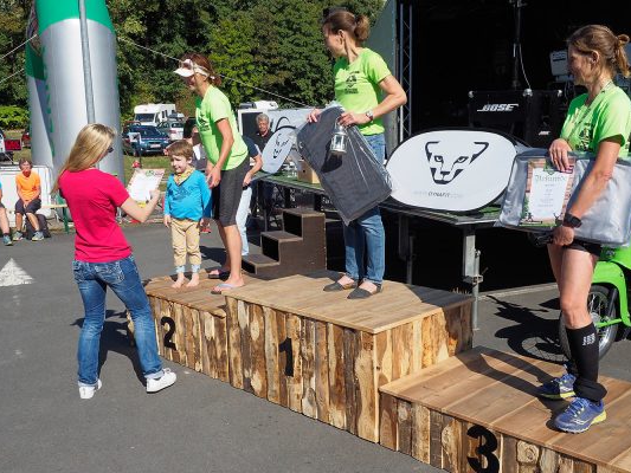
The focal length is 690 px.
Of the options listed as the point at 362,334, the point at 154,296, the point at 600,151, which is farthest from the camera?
the point at 154,296

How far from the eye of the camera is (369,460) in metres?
3.54

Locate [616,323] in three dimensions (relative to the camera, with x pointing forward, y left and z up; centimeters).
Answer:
(492, -218, -63)

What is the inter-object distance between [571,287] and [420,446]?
1.12m

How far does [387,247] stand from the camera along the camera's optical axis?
9.84 m

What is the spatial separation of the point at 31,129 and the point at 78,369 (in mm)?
11720

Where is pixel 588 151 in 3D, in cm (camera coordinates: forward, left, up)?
(300, -121, 37)

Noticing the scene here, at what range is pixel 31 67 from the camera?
14791 millimetres

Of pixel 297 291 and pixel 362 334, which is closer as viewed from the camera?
pixel 362 334

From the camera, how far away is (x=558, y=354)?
5141mm

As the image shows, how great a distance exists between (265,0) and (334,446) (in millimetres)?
49074

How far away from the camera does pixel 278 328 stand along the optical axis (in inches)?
163

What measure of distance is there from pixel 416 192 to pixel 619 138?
338 cm

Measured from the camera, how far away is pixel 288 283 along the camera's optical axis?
15.8 ft

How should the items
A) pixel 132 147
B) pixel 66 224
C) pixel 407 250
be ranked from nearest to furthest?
pixel 407 250 → pixel 66 224 → pixel 132 147

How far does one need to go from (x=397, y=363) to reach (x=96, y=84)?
1061 cm

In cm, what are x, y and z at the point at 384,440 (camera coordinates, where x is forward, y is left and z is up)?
(365, -37, -109)

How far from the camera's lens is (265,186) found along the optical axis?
11.3 metres

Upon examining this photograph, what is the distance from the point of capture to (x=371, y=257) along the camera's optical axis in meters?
4.43

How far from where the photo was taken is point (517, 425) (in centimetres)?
305

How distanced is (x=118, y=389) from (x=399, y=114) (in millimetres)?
8279

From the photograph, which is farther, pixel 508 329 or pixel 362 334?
pixel 508 329

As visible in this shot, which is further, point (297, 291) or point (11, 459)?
point (297, 291)
